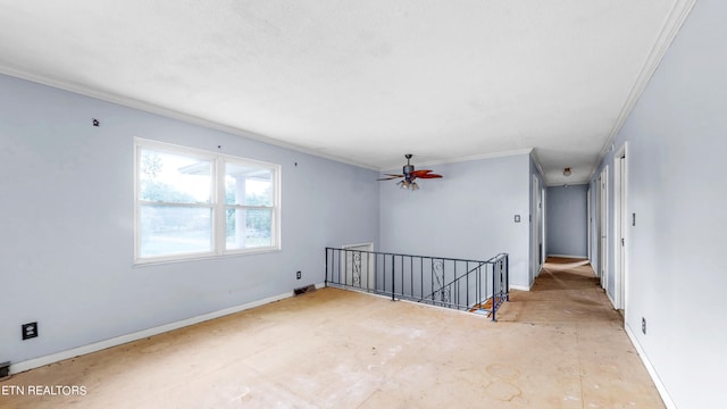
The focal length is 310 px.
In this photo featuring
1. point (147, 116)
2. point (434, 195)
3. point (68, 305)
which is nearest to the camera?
point (68, 305)

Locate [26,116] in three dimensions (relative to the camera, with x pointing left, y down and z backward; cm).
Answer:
(289, -76, -262)

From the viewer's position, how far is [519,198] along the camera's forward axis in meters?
5.38

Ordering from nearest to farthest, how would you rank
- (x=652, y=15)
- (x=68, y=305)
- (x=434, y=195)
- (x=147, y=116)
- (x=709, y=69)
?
(x=709, y=69) → (x=652, y=15) → (x=68, y=305) → (x=147, y=116) → (x=434, y=195)

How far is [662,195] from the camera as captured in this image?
2.16m

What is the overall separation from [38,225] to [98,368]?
1353 mm

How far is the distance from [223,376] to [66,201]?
85.0 inches

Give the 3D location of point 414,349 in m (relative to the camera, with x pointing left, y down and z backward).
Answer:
(-0.49, 1.41, -2.97)

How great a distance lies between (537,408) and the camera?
6.78 ft

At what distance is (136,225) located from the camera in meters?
3.27

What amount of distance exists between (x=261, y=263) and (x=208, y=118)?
6.90 feet

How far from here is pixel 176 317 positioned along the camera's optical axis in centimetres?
354

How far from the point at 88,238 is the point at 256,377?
6.95 ft

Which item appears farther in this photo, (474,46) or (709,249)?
(474,46)

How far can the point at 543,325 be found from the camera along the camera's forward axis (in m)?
3.57

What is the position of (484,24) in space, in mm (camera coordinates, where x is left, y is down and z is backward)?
(-753, -1121, -1901)

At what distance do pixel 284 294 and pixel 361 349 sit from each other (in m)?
2.18

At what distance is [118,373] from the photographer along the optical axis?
257 cm

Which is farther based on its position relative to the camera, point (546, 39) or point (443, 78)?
point (443, 78)

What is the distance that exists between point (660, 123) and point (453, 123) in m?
2.00

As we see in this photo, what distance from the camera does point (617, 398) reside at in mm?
2189

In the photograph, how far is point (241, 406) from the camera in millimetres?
2129
